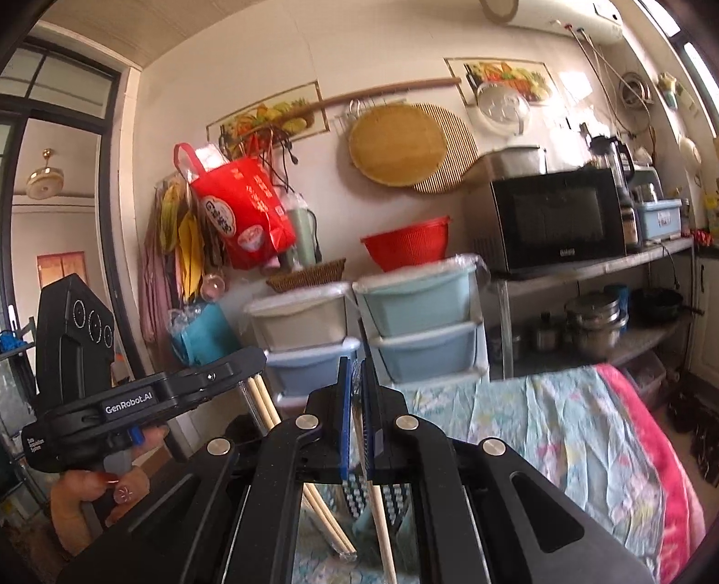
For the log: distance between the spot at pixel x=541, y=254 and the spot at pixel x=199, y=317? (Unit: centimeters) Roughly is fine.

117 cm

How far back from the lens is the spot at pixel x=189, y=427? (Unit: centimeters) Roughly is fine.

127 cm

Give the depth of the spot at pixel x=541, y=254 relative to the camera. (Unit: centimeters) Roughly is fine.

64 cm

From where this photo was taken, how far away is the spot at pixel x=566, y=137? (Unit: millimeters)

894 mm

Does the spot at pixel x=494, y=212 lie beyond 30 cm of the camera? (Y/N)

Y

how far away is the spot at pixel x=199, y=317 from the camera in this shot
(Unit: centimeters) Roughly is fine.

96 cm

